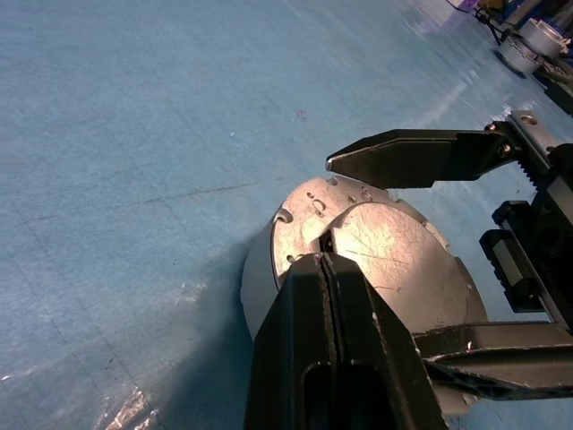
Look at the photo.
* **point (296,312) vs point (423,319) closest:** point (296,312)
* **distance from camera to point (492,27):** 30.9 in
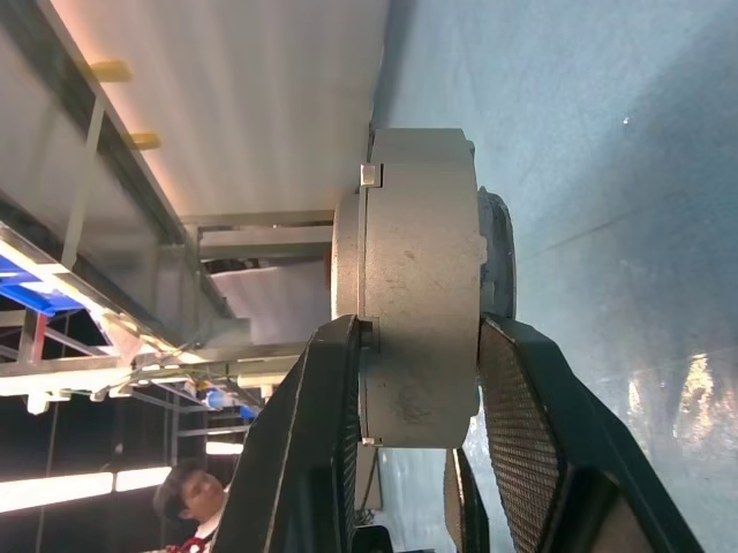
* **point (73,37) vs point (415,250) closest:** point (415,250)
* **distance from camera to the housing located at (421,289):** 3.7 in
